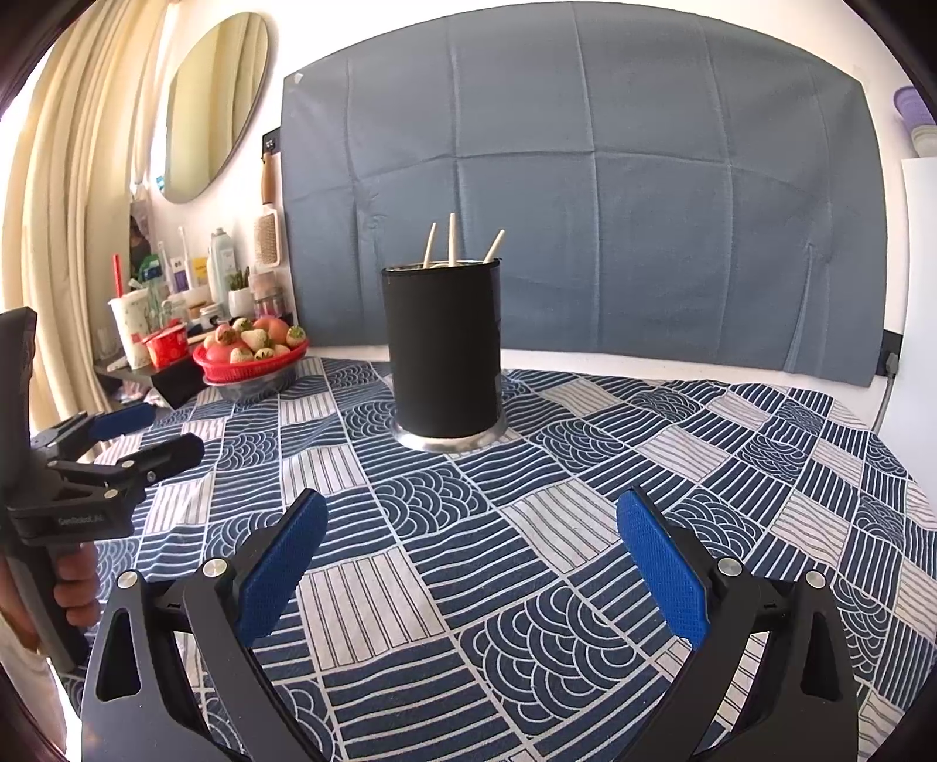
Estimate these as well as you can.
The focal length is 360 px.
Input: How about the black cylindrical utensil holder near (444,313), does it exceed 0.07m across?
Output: yes
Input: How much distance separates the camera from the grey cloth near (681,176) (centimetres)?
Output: Looks like 37.6cm.
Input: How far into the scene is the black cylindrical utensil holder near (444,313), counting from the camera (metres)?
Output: I'd say 0.282m.
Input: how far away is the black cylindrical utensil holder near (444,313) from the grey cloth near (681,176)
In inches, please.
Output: Close to 16.2in.
